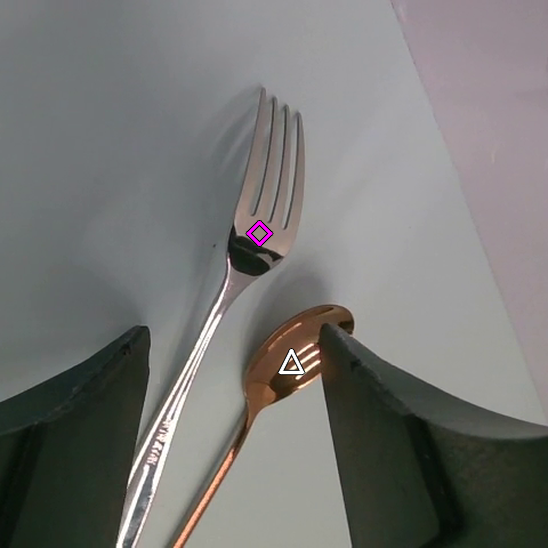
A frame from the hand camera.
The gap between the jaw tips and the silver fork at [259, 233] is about 3.4 cm.
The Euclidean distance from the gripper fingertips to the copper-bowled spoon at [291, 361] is 3.3 cm.
